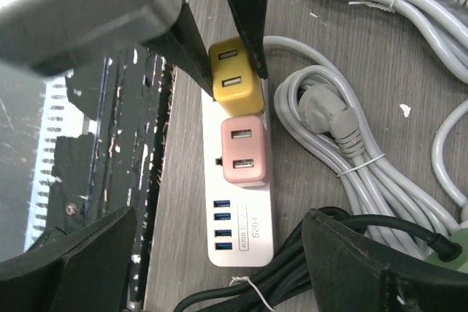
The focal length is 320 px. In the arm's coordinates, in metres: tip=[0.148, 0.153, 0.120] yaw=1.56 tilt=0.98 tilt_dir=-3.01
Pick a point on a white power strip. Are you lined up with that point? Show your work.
White power strip: at (240, 206)
Spot straight below the gripper: (241, 212)
Gap right in the picture ≈ 0.000 m
Gap up in the picture ≈ 0.004 m
Picture right, in the arm's axes = (cos(yaw), sin(yaw)) = (cos(1.56), sin(1.56)) = (0.011, 1.000)
Picture up, in the arm's axes = (-sin(yaw), cos(yaw)) = (-1.000, 0.011)
Move = gap right * picture right + gap up * picture up = 0.000 * (0.011, 1.000) + 0.004 * (-1.000, 0.011) = (-0.004, 0.000) m
Target = tip + move = (0.148, 0.153) + (-0.004, 0.000) = (0.144, 0.153) m
Distance to move = sqrt((-0.004)^2 + 0.000^2) = 0.004 m
Lined up (within 0.02 m)? 0.004 < 0.02, so yes
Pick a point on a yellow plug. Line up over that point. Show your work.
Yellow plug: at (238, 89)
Spot straight below the gripper: (241, 212)
Gap right in the picture ≈ 0.005 m
Gap up in the picture ≈ 0.075 m
Picture right, in the arm's axes = (cos(yaw), sin(yaw)) = (cos(1.56), sin(1.56)) = (0.011, 1.000)
Picture up, in the arm's axes = (-sin(yaw), cos(yaw)) = (-1.000, 0.011)
Move = gap right * picture right + gap up * picture up = 0.005 * (0.011, 1.000) + 0.075 * (-1.000, 0.011) = (-0.075, 0.006) m
Target = tip + move = (0.148, 0.153) + (-0.075, 0.006) = (0.073, 0.159) m
Distance to move = sqrt((-0.075)^2 + 0.006^2) = 0.075 m
Lined up before the move (within 0.02 m)? 0.075 >= 0.02, so no
